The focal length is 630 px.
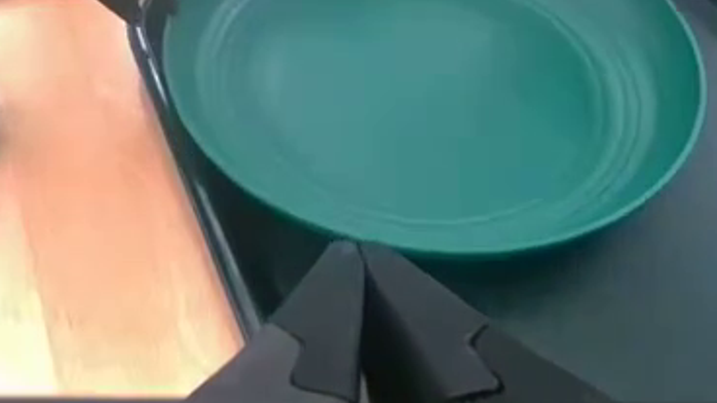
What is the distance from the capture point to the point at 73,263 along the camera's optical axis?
0.26 metres

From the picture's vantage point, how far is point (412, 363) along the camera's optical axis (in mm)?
75

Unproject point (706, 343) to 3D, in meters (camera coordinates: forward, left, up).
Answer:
(0.262, -0.135, -0.055)

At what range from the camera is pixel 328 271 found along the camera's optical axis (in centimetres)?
9.1

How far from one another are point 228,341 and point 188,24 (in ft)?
0.52

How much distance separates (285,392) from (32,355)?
0.711 feet

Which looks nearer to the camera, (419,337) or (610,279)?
(419,337)

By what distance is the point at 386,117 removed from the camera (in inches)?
12.56

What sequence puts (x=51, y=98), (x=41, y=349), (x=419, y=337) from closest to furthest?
(x=419, y=337)
(x=41, y=349)
(x=51, y=98)

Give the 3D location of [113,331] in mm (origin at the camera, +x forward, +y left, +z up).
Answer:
(244, 97, -52)

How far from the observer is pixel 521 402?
0.06 m

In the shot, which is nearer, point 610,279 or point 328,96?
point 610,279

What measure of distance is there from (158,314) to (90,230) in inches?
2.10

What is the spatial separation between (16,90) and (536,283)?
272mm

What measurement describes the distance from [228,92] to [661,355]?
216mm

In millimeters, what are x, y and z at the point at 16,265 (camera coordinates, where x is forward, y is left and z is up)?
(257, 145, -27)

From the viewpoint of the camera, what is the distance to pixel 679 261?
0.930 feet

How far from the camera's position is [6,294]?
0.25m

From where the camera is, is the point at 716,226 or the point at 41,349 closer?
the point at 41,349

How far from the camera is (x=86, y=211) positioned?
0.28 meters

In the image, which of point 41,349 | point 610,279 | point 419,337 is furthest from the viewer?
point 610,279

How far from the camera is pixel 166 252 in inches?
10.52

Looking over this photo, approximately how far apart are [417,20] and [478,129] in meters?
0.08
